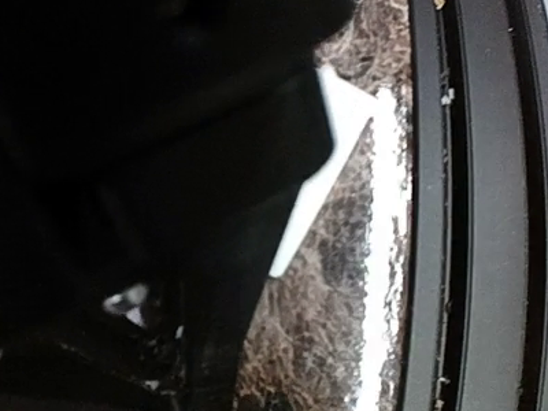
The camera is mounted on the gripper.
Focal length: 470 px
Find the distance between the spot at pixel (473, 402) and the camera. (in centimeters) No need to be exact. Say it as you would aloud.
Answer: Twelve centimetres.
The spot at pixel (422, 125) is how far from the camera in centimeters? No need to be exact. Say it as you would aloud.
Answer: Fourteen centimetres.
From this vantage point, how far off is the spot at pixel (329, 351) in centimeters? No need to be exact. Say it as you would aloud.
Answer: Thirteen centimetres.
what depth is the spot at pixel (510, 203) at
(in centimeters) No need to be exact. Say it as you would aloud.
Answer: Fourteen centimetres.
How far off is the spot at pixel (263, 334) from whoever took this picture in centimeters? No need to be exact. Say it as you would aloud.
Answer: Thirteen centimetres.
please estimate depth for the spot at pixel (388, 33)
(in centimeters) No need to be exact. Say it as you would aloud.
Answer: Fifteen centimetres.
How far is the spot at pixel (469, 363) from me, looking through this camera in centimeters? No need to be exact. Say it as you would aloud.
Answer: Thirteen centimetres.
